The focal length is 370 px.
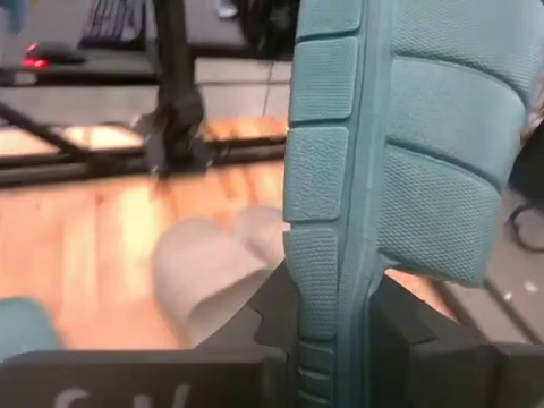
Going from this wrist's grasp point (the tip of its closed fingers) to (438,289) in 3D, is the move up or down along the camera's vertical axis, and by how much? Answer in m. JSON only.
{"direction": "down", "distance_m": 0.127}

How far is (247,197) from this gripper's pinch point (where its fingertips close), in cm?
63.1

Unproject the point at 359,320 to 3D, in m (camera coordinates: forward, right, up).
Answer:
(0.082, 0.020, -0.026)

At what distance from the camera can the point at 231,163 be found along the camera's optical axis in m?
0.807

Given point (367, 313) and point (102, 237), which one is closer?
point (367, 313)

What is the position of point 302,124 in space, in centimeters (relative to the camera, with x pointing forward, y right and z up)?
(8.6, 0.7, 1.9)

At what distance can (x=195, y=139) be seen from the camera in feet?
2.507

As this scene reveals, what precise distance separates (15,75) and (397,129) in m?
1.053

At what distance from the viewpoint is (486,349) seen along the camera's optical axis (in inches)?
1.62

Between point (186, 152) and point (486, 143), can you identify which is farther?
point (186, 152)

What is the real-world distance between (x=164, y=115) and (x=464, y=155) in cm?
68.3

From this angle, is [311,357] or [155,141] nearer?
[311,357]

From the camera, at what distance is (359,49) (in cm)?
8.0

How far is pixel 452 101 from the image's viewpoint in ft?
0.252

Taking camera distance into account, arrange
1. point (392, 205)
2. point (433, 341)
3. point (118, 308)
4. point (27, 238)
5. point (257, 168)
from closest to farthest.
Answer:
point (433, 341), point (392, 205), point (118, 308), point (27, 238), point (257, 168)

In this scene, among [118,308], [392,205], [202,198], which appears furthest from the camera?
[202,198]

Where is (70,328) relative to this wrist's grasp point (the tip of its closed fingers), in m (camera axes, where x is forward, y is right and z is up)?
(0.392, -0.284, -0.147)

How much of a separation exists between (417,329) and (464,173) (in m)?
0.035

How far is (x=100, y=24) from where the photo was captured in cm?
104.8

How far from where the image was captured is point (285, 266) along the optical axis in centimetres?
9.7

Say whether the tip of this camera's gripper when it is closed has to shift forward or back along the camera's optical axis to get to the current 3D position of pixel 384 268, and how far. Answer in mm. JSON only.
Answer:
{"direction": "back", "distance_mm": 27}

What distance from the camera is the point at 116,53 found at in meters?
0.977

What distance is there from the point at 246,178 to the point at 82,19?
2.398 feet

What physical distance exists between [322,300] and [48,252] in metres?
0.620

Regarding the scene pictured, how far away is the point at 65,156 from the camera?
2.340 ft

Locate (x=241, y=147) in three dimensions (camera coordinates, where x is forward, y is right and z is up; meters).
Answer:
(0.830, -0.066, 0.126)

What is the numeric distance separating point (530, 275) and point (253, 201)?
5.861ft
